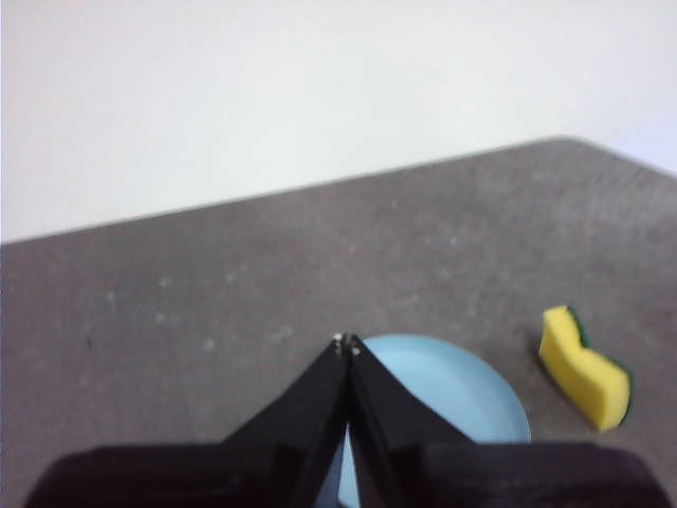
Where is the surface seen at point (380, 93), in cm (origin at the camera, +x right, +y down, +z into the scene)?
(6.1, -29.1, 87.0)

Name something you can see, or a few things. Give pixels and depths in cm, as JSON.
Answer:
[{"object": "sponge", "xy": [583, 368], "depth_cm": 43.8}, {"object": "plate", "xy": [454, 393], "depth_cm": 47.2}]

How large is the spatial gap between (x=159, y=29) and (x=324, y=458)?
0.716m

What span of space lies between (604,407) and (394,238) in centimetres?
38.5

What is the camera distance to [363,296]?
0.613 meters

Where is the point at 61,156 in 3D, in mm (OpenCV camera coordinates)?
(-402, -139, 682)

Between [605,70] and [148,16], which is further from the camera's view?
[605,70]

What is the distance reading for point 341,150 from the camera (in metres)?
0.891

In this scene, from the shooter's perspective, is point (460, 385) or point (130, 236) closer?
point (460, 385)

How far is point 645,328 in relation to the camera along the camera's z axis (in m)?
0.572

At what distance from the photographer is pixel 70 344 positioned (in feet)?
1.730

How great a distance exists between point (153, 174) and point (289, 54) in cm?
28.4

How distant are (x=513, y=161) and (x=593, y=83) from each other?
304mm

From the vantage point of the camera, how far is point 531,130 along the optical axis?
43.24 inches

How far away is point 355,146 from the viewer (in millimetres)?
901

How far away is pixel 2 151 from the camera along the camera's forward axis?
0.645 m

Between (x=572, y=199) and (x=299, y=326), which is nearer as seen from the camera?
(x=299, y=326)

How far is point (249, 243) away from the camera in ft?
2.349
